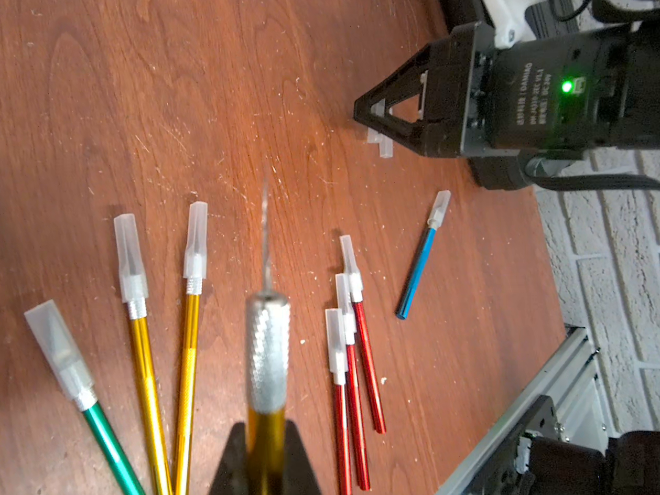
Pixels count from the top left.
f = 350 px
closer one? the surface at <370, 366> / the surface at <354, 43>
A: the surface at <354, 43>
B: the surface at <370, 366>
B
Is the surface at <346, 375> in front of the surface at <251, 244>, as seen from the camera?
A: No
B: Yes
A
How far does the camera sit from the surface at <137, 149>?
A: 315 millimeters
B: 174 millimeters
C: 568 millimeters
B
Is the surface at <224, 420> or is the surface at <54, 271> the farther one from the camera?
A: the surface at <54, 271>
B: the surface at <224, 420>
B
